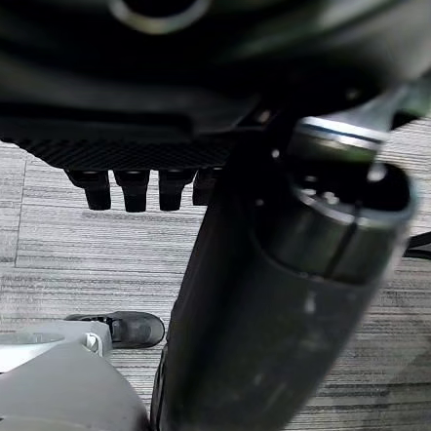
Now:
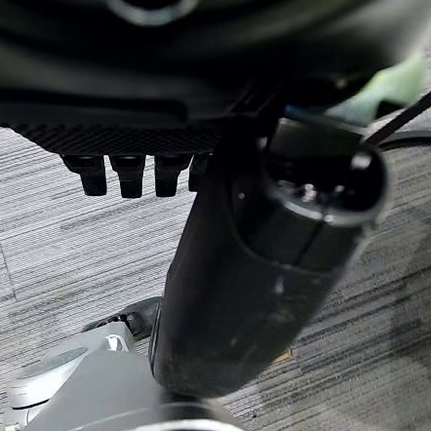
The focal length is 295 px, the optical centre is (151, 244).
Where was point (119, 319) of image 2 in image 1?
[104, 321]
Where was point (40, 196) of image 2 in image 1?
hidden
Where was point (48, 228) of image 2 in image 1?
[70, 209]
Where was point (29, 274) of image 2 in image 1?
[37, 246]
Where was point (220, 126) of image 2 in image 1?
on the gripper
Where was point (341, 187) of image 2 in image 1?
on the gripper
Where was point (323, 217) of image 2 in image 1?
on the gripper
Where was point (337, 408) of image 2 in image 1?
out of view
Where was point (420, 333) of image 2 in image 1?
out of view
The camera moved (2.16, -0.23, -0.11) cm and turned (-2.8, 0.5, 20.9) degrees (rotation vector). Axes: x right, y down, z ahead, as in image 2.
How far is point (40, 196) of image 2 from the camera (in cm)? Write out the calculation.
Match in image 1: hidden, so can't triangulate
Depth: about 62.1 cm
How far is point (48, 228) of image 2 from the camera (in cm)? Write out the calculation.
Match in image 1: (70, 209)
Lens distortion: small
With the camera's turn undone = (70, 209) rotated by (2.8, -0.5, -20.9) degrees = (57, 226)
Disparity in x = 57 - 48 = 9 px, too small to triangulate
Depth: about 60.7 cm
